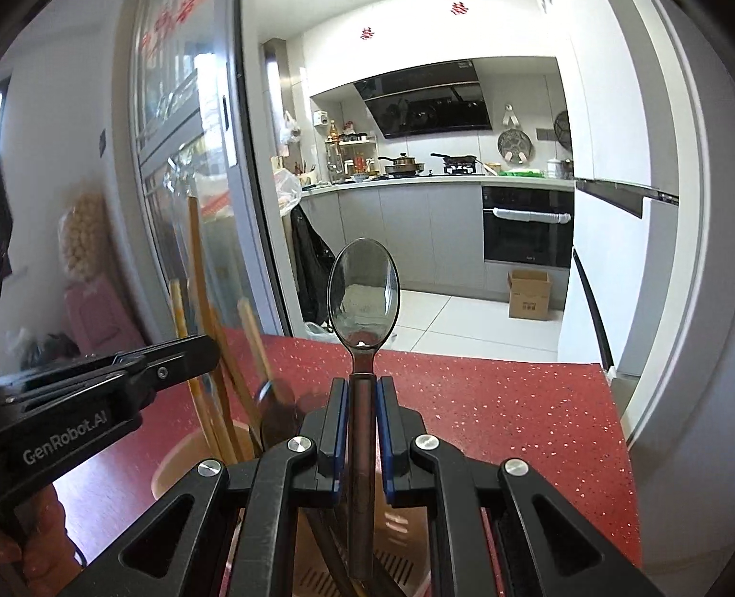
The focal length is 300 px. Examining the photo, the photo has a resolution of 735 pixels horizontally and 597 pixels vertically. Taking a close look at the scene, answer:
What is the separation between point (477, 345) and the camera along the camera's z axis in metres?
1.371

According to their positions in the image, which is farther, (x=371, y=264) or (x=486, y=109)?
(x=486, y=109)

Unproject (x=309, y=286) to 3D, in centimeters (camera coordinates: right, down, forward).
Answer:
(-18.0, -3.8, 90.5)

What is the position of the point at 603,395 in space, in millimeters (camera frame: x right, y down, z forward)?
(310, 120, 277)

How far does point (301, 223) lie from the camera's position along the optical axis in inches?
34.24

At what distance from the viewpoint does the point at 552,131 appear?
149.6 centimetres

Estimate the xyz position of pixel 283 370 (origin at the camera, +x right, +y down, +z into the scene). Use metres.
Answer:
(-0.131, 0.111, 0.441)

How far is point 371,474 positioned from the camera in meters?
0.093

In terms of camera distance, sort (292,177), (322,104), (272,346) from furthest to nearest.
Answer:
(322,104) > (292,177) > (272,346)

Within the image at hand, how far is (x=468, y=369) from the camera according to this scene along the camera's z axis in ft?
1.274

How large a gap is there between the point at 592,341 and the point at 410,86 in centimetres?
194.7

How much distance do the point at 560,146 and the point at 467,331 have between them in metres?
1.461

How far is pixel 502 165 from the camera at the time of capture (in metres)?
1.797

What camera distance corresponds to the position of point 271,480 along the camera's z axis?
61 millimetres

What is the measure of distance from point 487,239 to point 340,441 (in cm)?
175.1

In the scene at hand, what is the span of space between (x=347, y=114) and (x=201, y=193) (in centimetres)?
210.0

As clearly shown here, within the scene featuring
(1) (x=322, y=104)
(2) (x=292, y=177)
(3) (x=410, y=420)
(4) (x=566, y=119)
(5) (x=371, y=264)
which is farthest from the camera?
(1) (x=322, y=104)

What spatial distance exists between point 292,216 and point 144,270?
2.071ft

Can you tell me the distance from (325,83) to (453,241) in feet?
5.143

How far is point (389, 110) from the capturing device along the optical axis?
6.585 feet

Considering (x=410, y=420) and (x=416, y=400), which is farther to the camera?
(x=416, y=400)

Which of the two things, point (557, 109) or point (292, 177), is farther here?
point (557, 109)

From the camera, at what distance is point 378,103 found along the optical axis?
6.463 ft
